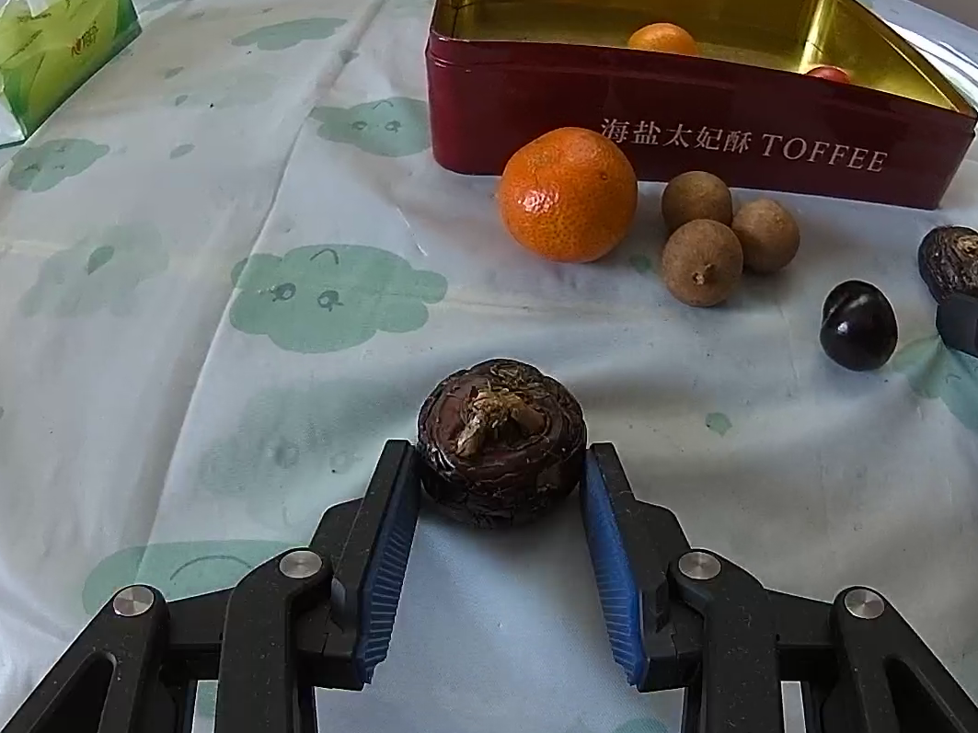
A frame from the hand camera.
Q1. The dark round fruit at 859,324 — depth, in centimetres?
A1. 13.6 cm.

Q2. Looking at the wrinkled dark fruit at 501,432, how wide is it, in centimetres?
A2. 3.5 cm.

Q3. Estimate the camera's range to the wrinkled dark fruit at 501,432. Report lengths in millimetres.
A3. 110 mm.

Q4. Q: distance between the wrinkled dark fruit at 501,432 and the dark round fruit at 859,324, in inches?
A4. 4.2 in.

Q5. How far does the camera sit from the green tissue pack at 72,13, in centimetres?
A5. 24.5 cm.

